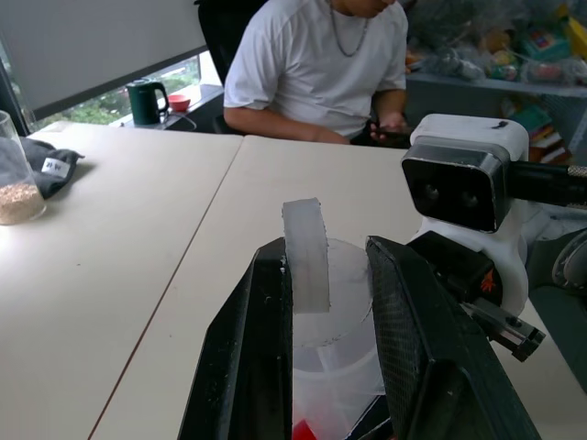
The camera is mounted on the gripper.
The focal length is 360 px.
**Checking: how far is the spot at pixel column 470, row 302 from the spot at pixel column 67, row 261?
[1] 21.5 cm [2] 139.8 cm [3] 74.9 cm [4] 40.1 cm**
4

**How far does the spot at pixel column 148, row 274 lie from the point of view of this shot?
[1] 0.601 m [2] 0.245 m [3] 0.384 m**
3

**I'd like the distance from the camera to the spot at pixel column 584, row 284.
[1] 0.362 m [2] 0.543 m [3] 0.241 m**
3

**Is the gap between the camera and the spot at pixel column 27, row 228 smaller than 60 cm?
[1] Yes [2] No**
1

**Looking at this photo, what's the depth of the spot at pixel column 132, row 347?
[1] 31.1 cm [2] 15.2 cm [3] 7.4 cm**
1

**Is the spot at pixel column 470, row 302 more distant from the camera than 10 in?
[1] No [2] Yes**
1

